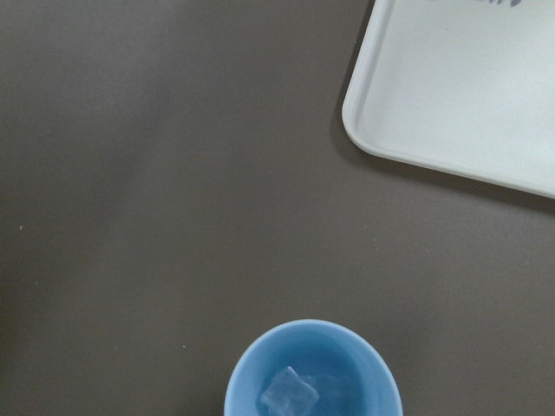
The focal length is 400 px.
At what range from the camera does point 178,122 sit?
0.319m

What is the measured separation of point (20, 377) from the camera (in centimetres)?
26.4

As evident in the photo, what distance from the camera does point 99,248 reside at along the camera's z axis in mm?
290

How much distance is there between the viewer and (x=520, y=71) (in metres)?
0.309

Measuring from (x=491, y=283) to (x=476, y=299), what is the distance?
1.5 cm

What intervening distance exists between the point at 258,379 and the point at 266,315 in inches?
2.05

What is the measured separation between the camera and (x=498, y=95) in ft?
0.997

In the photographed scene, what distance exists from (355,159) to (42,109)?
26.0 centimetres

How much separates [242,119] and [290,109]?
1.51 inches

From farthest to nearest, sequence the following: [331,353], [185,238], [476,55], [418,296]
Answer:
[476,55], [185,238], [418,296], [331,353]

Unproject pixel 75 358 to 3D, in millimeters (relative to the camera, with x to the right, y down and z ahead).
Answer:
(-135, 101, 266)

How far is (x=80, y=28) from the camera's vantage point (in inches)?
14.14

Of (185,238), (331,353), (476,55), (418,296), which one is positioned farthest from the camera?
(476,55)

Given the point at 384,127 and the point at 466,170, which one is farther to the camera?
the point at 384,127

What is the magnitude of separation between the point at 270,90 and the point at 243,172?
0.074 metres

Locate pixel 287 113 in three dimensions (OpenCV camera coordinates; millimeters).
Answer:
(7, -74, 314)

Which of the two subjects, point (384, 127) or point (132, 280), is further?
point (384, 127)

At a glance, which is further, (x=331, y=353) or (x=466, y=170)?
(x=466, y=170)

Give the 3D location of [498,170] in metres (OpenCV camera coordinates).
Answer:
(0.156, -0.026, 0.284)

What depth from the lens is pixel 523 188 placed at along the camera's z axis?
0.892 ft

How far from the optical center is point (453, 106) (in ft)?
0.997

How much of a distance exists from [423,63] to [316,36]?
9.0 centimetres

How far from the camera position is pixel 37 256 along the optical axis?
0.955ft
